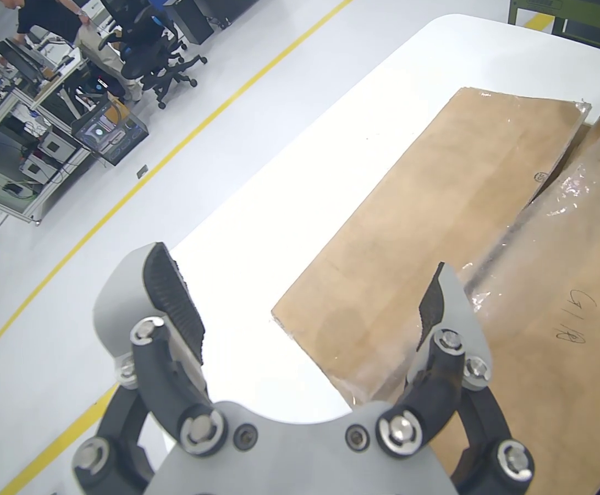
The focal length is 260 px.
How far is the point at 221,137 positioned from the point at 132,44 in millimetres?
1614

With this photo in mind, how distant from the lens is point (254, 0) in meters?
2.986

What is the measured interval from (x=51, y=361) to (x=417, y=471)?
2435 millimetres

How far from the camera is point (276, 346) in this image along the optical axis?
40.8 cm

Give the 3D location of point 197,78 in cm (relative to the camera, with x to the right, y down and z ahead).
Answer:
(-103.0, -169.6, 262.0)

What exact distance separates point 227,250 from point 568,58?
0.709m

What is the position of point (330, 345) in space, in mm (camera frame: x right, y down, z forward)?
(25, 80, 214)

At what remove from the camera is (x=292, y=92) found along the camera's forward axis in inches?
71.73

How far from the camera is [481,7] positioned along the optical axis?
4.757 feet

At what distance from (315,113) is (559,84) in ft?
4.536

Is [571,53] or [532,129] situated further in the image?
[571,53]

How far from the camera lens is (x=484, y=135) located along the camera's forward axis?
0.232 meters

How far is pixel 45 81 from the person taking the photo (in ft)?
7.432

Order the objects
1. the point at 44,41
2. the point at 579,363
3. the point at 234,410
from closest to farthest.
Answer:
the point at 234,410
the point at 579,363
the point at 44,41

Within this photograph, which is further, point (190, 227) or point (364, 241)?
point (190, 227)

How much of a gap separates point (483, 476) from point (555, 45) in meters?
0.694

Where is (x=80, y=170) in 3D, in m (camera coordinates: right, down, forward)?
(-2.492, -0.876, 2.901)

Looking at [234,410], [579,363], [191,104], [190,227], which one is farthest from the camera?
[191,104]

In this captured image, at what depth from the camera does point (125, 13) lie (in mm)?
2256

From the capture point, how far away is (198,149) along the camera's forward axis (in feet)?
6.565

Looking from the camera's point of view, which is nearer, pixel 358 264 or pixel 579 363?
pixel 579 363

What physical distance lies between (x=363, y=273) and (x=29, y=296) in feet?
10.300

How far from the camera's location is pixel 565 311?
0.157 metres
